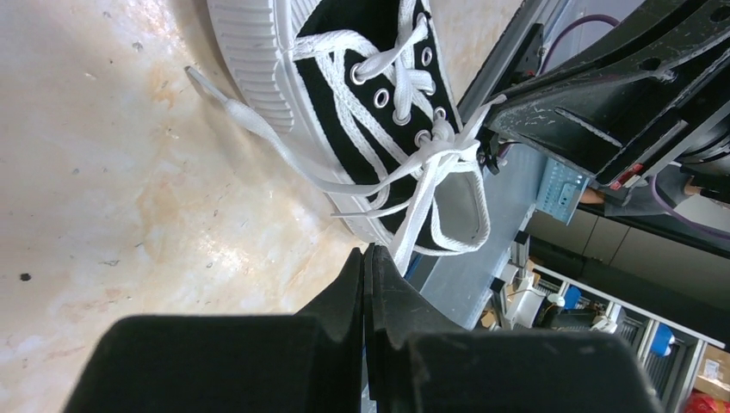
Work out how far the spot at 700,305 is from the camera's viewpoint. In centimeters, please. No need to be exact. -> 337 cm
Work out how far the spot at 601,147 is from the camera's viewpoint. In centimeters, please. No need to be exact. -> 22 cm
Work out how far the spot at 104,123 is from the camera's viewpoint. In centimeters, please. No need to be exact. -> 13 cm
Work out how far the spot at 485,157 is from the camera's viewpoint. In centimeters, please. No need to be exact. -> 44 cm
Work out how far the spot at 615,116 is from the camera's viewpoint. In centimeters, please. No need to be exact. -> 21 cm
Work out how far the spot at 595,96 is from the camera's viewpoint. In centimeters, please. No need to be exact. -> 20 cm
